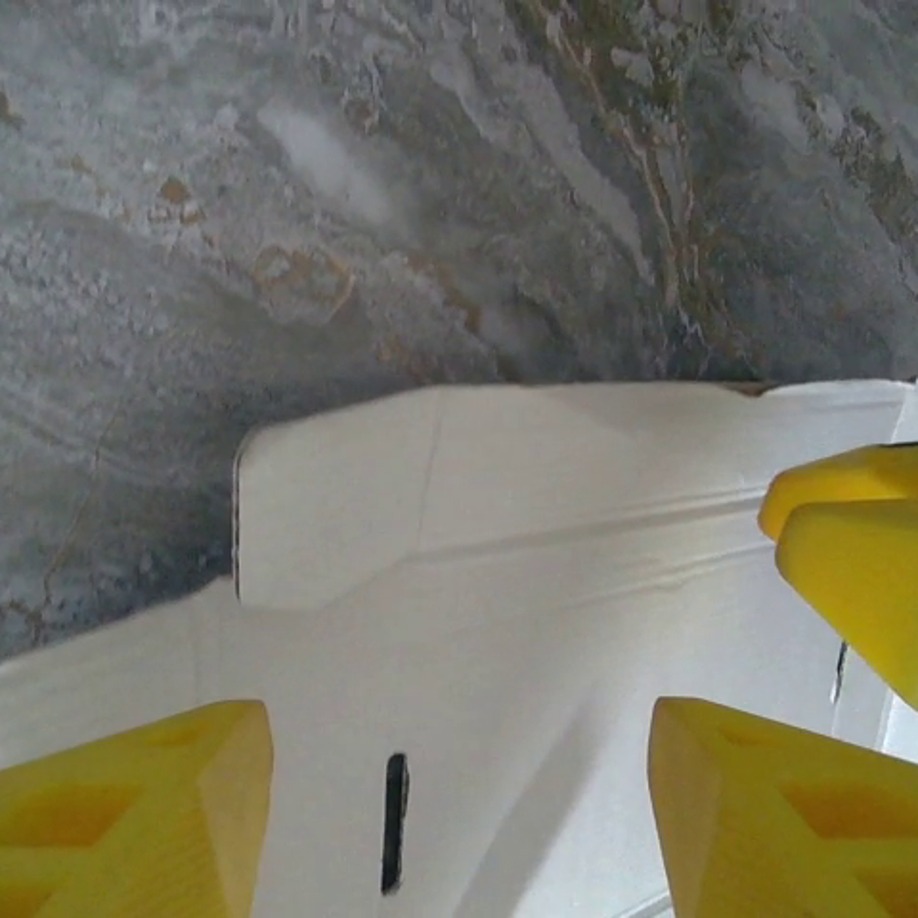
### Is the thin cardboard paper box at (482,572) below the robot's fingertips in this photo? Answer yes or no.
no

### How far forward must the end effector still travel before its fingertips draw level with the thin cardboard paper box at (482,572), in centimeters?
approximately 8.2 centimeters

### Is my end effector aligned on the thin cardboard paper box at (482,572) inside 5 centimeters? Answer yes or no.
yes

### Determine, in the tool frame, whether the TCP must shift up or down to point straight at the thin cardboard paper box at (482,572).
down

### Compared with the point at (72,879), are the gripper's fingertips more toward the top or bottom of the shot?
top

